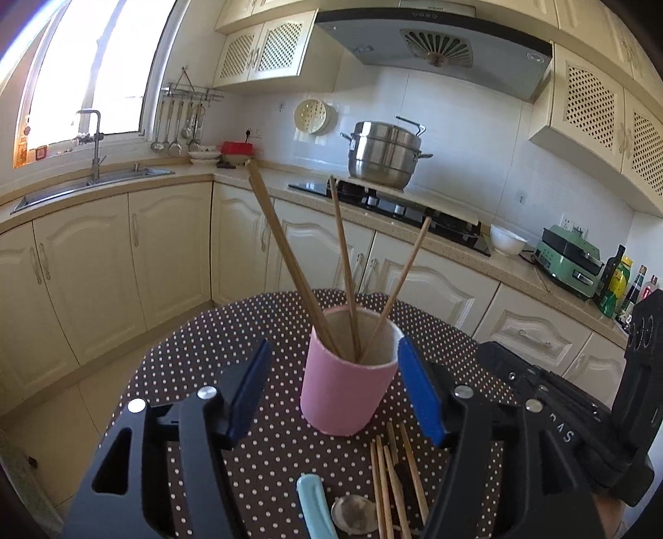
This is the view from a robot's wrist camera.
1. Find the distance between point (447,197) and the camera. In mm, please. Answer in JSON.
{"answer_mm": 1109}
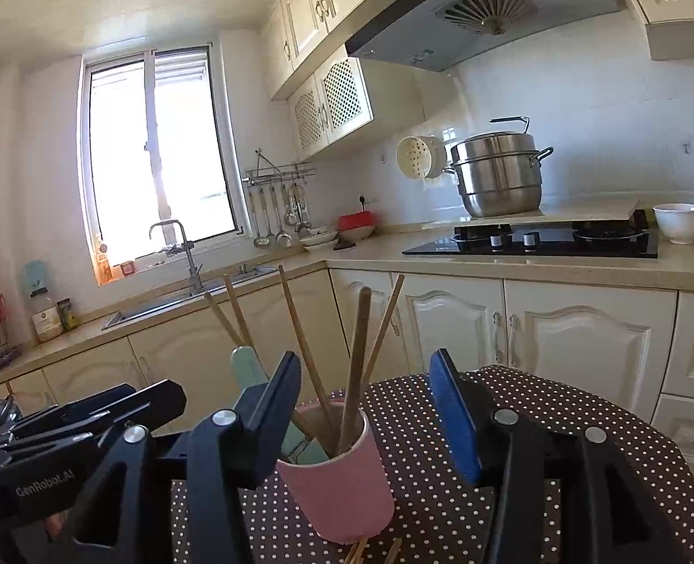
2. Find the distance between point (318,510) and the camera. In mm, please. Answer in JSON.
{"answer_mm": 191}
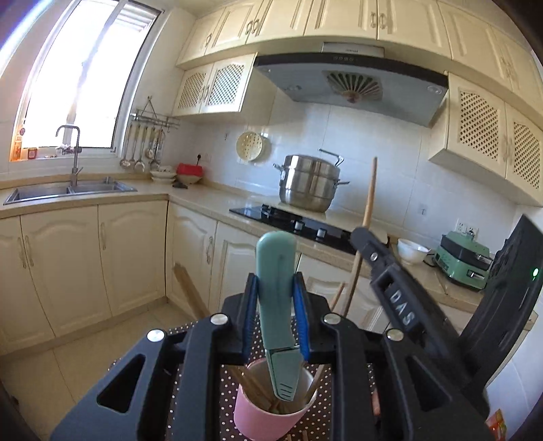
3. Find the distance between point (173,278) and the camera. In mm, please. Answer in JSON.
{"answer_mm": 1165}
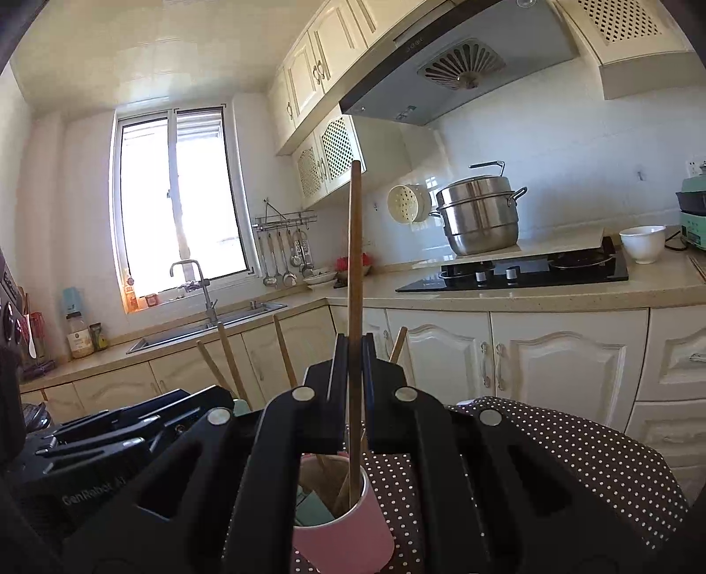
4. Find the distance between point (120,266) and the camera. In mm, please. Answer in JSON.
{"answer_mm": 1183}
